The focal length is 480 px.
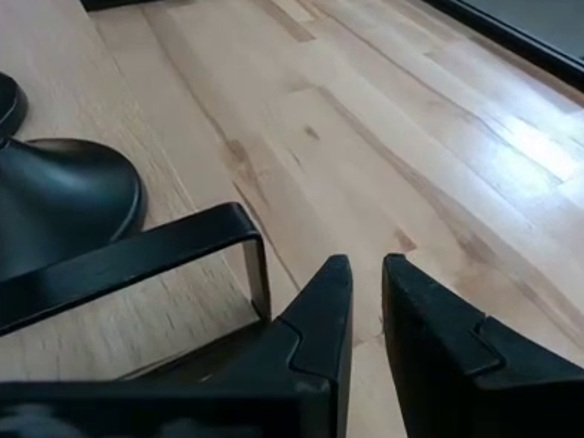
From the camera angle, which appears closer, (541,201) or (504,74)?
(541,201)

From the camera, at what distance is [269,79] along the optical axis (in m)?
0.493

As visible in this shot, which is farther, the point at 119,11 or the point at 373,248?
the point at 119,11

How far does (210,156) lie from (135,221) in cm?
27.3

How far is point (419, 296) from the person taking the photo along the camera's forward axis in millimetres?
82

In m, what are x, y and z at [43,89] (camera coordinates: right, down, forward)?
(-0.100, -0.053, 0.202)

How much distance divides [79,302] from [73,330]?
3.9cm

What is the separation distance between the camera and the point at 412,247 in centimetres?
32.7

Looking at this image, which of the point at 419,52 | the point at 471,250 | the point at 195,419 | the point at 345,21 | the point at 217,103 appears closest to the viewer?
the point at 195,419

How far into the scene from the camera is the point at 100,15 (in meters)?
0.612

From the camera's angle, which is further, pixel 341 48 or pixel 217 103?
pixel 341 48

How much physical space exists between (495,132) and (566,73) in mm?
139

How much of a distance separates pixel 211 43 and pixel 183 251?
509 millimetres

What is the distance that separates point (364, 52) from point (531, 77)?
7.09 inches

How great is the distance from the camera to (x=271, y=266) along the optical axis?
32.1 cm

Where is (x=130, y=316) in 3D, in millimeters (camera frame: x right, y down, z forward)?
(-39, 24, 122)

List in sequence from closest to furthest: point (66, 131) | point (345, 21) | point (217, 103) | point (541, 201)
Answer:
point (66, 131)
point (541, 201)
point (217, 103)
point (345, 21)

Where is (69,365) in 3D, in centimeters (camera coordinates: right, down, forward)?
(-5.0, 3.3, 11.4)

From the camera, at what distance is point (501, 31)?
537mm

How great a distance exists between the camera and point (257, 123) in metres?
0.437

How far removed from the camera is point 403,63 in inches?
20.13

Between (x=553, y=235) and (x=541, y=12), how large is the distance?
286.0 cm

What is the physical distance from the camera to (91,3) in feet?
2.026
